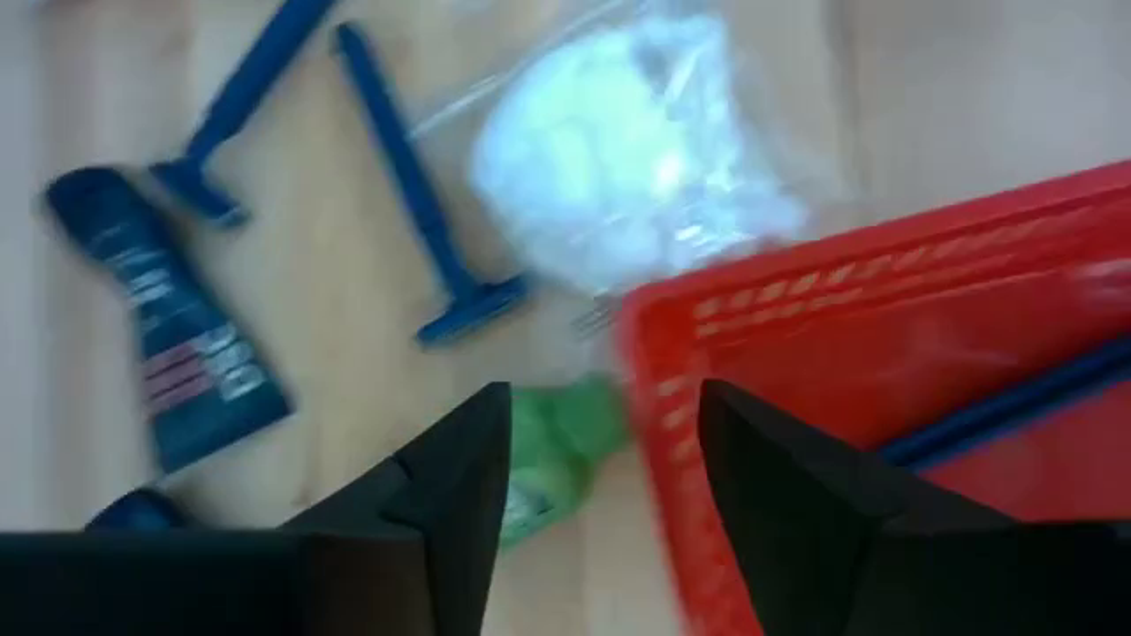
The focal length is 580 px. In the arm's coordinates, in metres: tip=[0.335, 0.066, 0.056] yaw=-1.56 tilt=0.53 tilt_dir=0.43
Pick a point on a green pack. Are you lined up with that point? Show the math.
Green pack: pixel (550, 449)
Where the gripper would land: (643, 405)
Offset right in the picture ≈ -0.025 m
Offset up in the picture ≈ -0.012 m
Picture right, in the arm's axes = (cos(yaw), sin(yaw)) = (cos(-1.56), sin(-1.56)) = (0.011, -1.000)
Picture up, in the arm's axes = (-sin(yaw), cos(yaw)) = (1.000, 0.011)
Move = offset right · picture right + offset up · picture up = -0.025 · (0.011, -1.000) + (-0.012) · (1.000, 0.011) = (-0.012, 0.025) m
Goal = tip + move = (0.335, 0.066) + (-0.012, 0.025) = (0.323, 0.091) m
Length of the move = √((-0.012)² + 0.025²) = 0.028 m
Lined up (within 0.02 m)? 0.028 ≥ 0.02, so no
